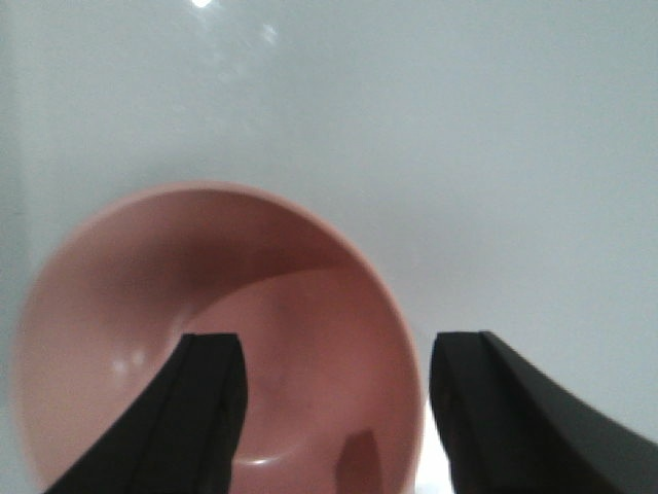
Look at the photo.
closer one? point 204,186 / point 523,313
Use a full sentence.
Of the two, point 204,186 and point 523,313, the one nearest the camera is point 204,186.
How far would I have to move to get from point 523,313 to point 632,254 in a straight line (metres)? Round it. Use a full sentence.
distance from point 523,313 to point 632,254 is roughly 0.05 meters
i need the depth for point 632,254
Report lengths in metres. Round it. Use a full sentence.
Seen from the camera, point 632,254 lies at a depth of 0.21 meters.
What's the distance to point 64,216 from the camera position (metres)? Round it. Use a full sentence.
In camera coordinates, point 64,216 has a depth of 0.23 meters.
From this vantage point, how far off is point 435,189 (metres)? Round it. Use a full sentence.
Point 435,189 appears at a camera distance of 0.21 meters.
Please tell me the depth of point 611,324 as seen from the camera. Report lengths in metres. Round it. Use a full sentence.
The estimated depth of point 611,324 from the camera is 0.21 meters.
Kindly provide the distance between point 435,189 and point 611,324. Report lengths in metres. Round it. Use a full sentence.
From point 435,189 to point 611,324 it is 0.09 meters.
